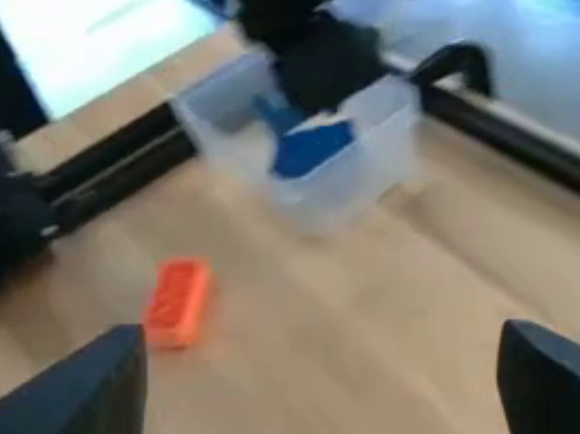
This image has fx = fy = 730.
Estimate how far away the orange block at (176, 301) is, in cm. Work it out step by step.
True size ≈ 6.8 cm
Opposite edges: (166, 347), (187, 259)
Apparent size = √((187 − 166)² + (347 − 259)²) = 90 px
Depth = focal length × true size / apparent size = 730 × 6.8 / 90 = 55.2 cm
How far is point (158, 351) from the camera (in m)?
0.516
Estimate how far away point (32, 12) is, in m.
3.202
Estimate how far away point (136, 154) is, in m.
0.680
